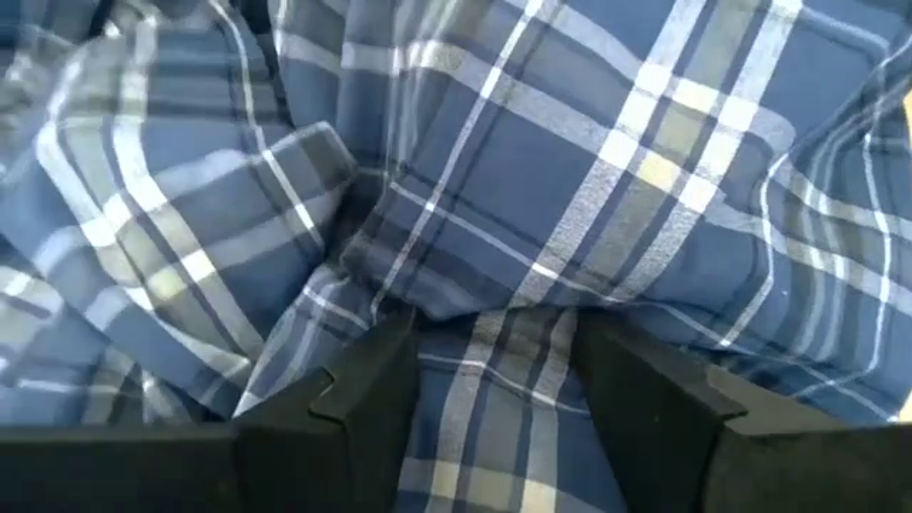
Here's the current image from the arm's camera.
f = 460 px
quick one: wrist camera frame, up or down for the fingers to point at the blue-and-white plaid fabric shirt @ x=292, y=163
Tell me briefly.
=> Up.
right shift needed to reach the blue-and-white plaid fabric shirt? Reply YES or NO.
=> NO
